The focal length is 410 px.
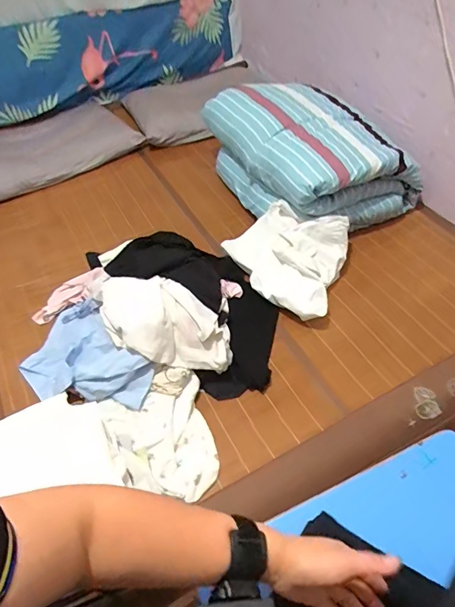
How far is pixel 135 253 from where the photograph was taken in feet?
3.502

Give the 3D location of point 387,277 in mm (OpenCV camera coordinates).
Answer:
(486, -80, 1240)

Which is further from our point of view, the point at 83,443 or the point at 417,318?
the point at 417,318

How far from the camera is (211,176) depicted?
1.642 metres

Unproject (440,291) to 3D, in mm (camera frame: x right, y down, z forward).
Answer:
(625, -35, 1195)

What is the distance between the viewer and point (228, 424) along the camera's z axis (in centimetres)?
95.9

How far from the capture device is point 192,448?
917 millimetres

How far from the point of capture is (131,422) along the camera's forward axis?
0.945m

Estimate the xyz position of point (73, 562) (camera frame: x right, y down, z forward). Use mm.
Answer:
(-108, 182, 286)

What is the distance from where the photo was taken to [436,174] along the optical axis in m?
1.387

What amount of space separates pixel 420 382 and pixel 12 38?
1863 mm

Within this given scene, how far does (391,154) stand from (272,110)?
42.9 centimetres

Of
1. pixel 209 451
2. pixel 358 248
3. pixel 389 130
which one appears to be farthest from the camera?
pixel 389 130

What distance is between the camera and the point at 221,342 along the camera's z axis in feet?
3.231

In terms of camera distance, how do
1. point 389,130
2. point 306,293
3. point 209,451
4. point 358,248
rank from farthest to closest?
point 389,130, point 358,248, point 306,293, point 209,451

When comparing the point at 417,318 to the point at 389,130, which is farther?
the point at 389,130

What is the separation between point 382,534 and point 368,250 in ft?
3.259

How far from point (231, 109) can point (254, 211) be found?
386 millimetres

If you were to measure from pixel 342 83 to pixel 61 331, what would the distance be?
144.6cm

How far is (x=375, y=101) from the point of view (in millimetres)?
1502

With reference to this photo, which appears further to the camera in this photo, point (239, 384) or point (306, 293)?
point (306, 293)

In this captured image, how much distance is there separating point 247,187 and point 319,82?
70.3cm

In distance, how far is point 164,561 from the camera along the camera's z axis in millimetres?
324
